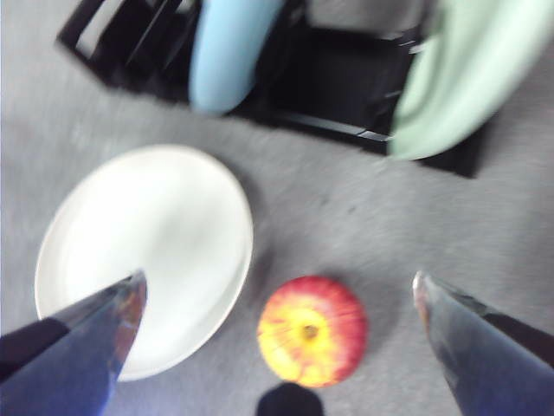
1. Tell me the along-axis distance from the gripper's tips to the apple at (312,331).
roughly 0.080 m
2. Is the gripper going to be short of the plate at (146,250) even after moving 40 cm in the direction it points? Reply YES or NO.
NO
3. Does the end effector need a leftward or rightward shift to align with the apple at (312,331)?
right
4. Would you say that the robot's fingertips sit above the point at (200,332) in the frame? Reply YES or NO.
YES
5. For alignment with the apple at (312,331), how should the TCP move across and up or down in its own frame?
right: 0.018 m, down: 0.085 m
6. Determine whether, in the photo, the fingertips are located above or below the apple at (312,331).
above
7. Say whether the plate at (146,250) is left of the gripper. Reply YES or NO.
YES
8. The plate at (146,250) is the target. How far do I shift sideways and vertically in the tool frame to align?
left: 0.123 m, down: 0.092 m
